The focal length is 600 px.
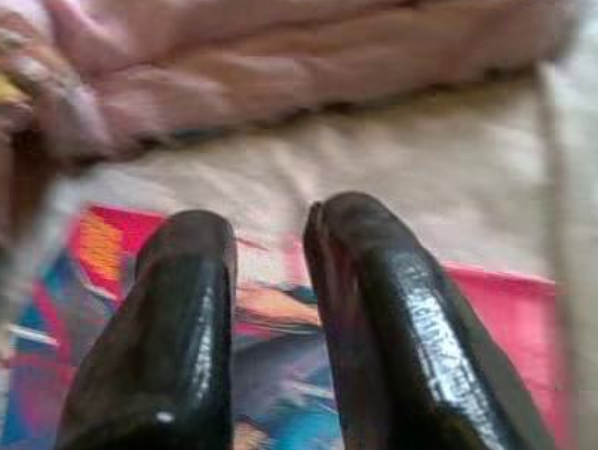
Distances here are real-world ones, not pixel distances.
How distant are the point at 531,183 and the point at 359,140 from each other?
91mm

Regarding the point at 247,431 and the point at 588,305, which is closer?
the point at 247,431

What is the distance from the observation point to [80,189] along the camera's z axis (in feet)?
0.96

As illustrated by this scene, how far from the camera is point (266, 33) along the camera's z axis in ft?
1.10

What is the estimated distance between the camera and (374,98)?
34.7 cm

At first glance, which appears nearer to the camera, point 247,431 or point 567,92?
point 247,431

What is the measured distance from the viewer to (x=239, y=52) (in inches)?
13.04

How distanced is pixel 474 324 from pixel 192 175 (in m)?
0.25

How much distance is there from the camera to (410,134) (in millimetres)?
333

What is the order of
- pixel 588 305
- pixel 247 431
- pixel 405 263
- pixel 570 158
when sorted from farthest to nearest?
pixel 570 158 → pixel 588 305 → pixel 247 431 → pixel 405 263

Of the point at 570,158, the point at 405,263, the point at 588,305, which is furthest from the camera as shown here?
the point at 570,158

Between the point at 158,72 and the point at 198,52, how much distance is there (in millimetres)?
25

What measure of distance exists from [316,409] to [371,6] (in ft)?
0.76

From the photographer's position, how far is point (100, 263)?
0.25 m

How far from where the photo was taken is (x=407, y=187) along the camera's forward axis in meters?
0.30

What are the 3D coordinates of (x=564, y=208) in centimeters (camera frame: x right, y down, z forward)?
(12.8, -0.7, 29.5)

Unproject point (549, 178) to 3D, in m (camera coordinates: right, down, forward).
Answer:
(0.126, -0.023, 0.311)

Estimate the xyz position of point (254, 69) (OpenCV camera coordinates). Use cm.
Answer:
(-2.5, -8.4, 32.9)

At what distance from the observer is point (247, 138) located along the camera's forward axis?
327 millimetres

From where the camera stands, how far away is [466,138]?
0.33 meters

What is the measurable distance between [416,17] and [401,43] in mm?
16

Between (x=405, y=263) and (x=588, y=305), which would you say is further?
(x=588, y=305)

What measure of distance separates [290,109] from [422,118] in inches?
2.94
